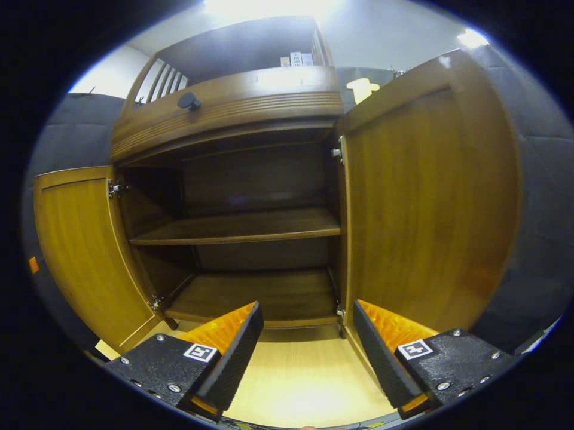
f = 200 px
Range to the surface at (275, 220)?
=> 31 centimeters from the camera.
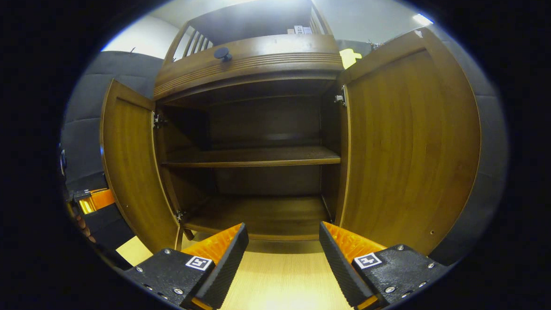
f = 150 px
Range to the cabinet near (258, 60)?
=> 19 centimeters from the camera.
